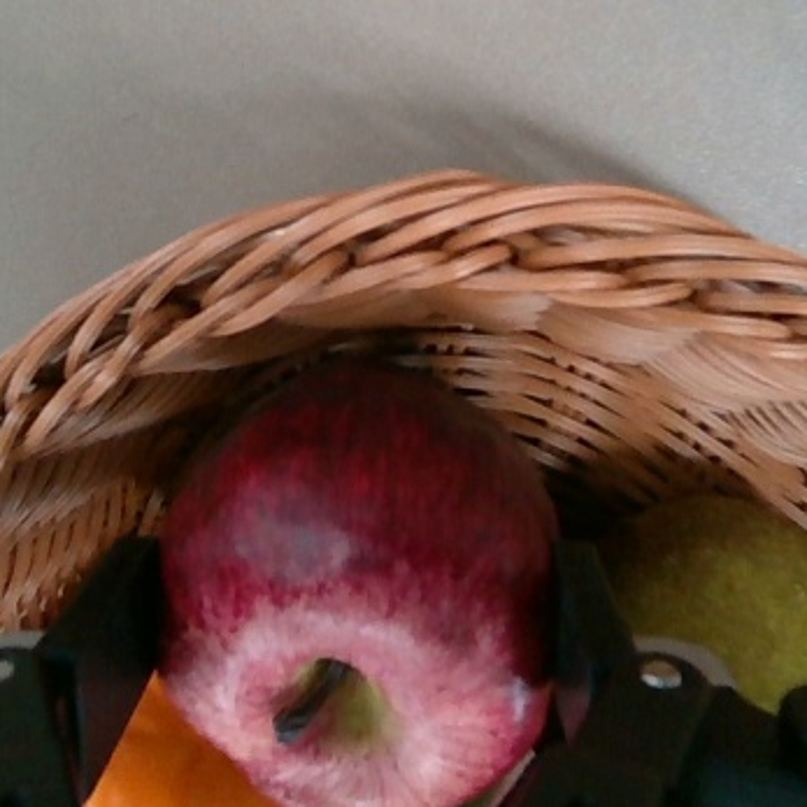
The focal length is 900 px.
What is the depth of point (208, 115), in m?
0.20
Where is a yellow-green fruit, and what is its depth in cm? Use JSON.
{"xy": [743, 598], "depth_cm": 17.2}
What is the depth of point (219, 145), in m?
0.20
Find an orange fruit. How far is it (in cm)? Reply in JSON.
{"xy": [159, 773], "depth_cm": 16.1}
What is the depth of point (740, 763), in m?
0.10
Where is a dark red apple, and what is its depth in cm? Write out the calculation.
Pixel: (356, 517)
Edge pixels: (163, 589), (550, 589)
Size in the image = 550 − 163 = 387 px
Real size ≈ 5.9 cm
Distance from the camera = focal length × real size ÷ size in the image = 900 × 5.9 ÷ 387 = 13.7 cm
